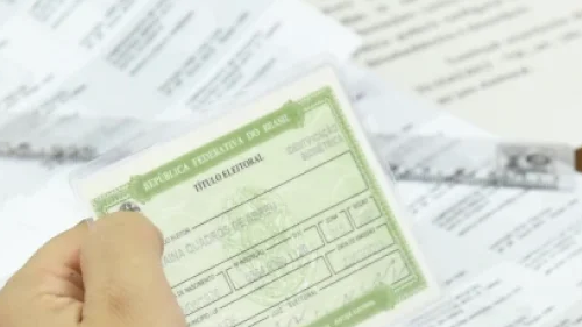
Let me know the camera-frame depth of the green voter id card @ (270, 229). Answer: 554 mm.
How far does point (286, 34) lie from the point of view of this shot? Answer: 690 mm.
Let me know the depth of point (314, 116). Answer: 568 mm.
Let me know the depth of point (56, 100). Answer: 662 mm.
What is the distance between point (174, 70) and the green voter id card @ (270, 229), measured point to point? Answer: 142 mm.
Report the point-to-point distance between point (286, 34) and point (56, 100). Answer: 91 mm.
